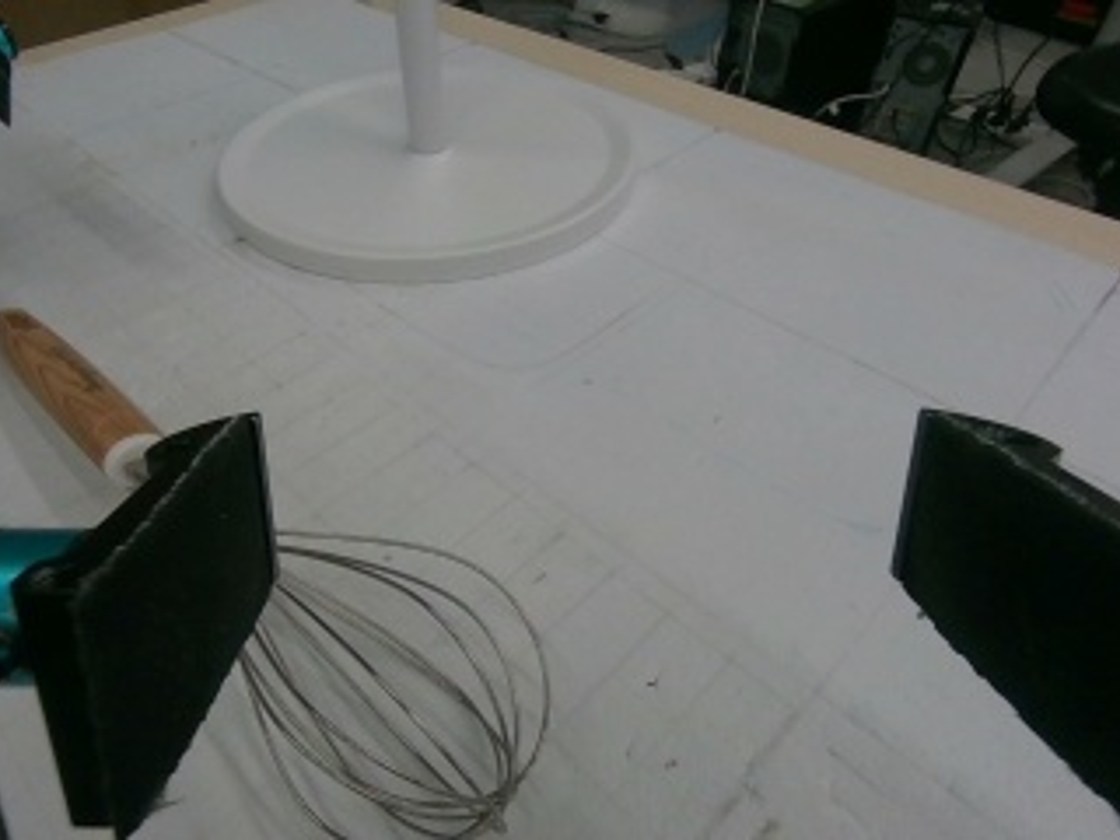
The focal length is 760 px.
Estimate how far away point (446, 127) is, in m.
0.377
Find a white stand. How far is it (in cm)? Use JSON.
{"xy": [376, 190], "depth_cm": 35.2}
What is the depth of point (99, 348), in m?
0.291
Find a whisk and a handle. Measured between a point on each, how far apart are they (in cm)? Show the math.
Whisk: pixel (393, 656), depth ~ 19.6 cm
Handle: pixel (78, 393), depth ~ 23.8 cm
Offset across the image ~ 12.6 cm
Depth offset = 23.8 - 19.6 = 4.2 cm
Distance = sqrt(offset across the image**2 + depth offset**2) = sqrt(12.6**2 + 4.2**2) = 13.3 cm
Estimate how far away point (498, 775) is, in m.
0.174
